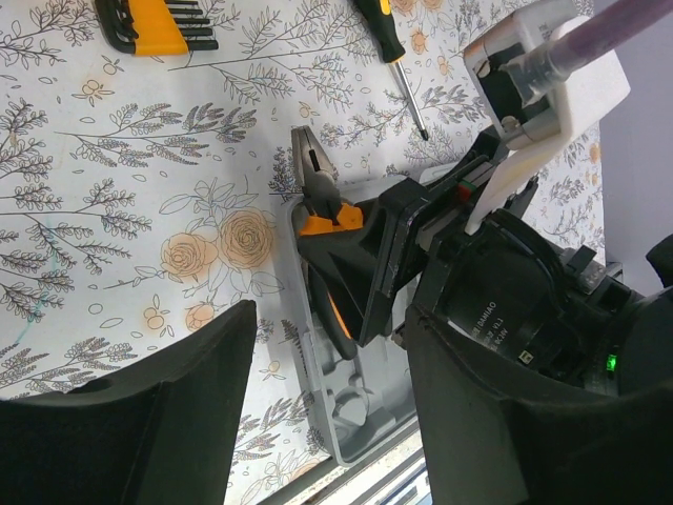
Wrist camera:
Towing the black-and-yellow screwdriver at (398, 64) and the hex keys at (158, 24) away from the lens together, is the black-and-yellow screwdriver at (398, 64) the trailing one?
a: no
b: yes
a
Which statement about distance from the camera is false: the black-and-yellow screwdriver at (398, 64) is nearer or the hex keys at (158, 24) is nearer?
a: the black-and-yellow screwdriver is nearer
b: the hex keys is nearer
a
If the photo were cut along a vertical line running between the hex keys at (158, 24) and the black-and-yellow screwdriver at (398, 64), which piece would hold the black-and-yellow screwdriver at (398, 64), the right or left one?
a: right
b: left
a
If you covered the left half of this photo with your hand, would most of the hex keys at (158, 24) still be visible?
a: no
b: yes
a
